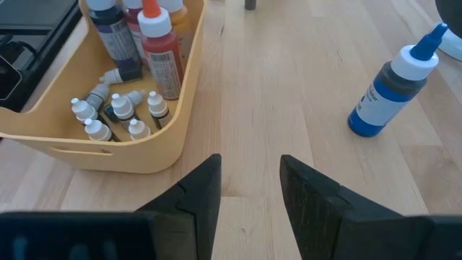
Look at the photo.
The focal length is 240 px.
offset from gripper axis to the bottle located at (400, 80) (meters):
right: 0.12; up: 0.03
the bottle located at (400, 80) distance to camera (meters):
0.19
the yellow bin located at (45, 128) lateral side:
left
